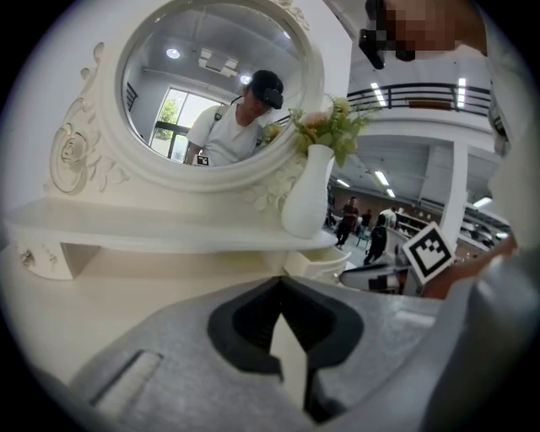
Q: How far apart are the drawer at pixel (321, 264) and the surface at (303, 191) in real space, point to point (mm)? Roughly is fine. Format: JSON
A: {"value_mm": 168}
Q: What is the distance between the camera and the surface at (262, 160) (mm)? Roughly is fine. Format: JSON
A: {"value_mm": 269}
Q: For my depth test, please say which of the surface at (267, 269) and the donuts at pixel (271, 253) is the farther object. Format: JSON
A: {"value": null}
